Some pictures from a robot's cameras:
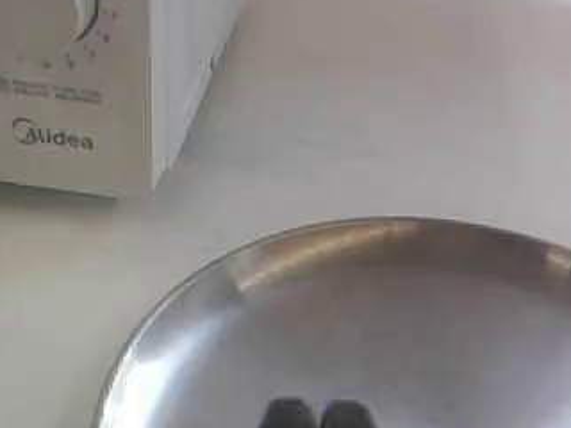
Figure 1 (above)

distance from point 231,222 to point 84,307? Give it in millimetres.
92 millimetres

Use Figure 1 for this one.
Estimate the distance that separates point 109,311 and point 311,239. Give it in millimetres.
88 millimetres

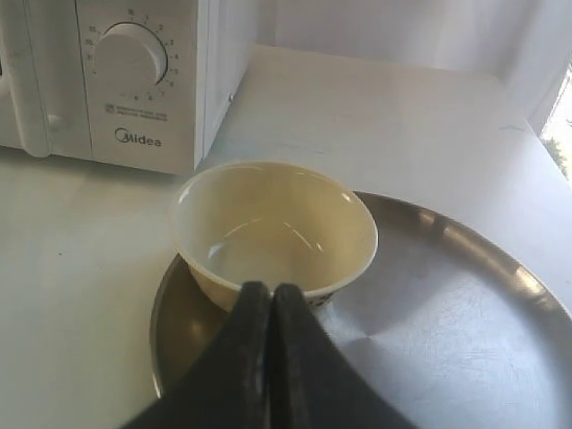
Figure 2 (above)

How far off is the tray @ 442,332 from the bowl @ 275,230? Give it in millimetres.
126 millimetres

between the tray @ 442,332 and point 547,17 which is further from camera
Point 547,17

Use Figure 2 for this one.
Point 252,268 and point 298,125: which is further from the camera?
Point 298,125

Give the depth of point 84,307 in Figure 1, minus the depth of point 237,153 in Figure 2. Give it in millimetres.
-104 millimetres

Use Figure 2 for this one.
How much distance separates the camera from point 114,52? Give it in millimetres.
327 millimetres

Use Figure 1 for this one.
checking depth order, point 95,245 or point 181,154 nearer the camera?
Point 95,245

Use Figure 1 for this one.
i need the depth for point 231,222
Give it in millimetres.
429 millimetres

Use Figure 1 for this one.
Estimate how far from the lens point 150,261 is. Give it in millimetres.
396 millimetres

